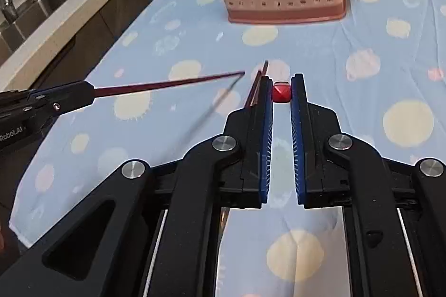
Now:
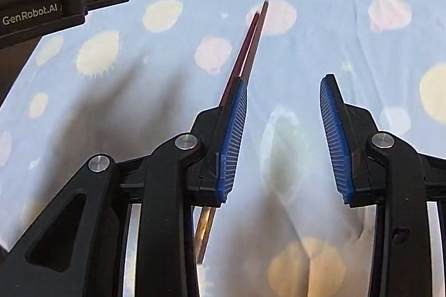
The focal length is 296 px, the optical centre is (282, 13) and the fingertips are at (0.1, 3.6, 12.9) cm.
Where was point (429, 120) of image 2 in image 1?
[389, 143]
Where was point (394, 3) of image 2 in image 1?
[367, 56]
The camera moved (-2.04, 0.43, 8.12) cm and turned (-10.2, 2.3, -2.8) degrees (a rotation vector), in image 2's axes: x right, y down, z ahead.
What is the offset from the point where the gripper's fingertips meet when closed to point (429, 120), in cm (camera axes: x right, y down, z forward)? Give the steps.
Match in image 1: (389, 143)
Lens distortion: too large to triangulate
Depth ≈ 18.1 cm
Right of the camera ≈ 10.4 cm
Down from the camera ≈ 7.6 cm
Offset = (right, down, depth) - fingertips = (10.4, 7.6, 18.1) - (0.1, 3.6, 12.9) = (10.3, 4.0, 5.2) cm
Would closing now pinch that exact spot? no
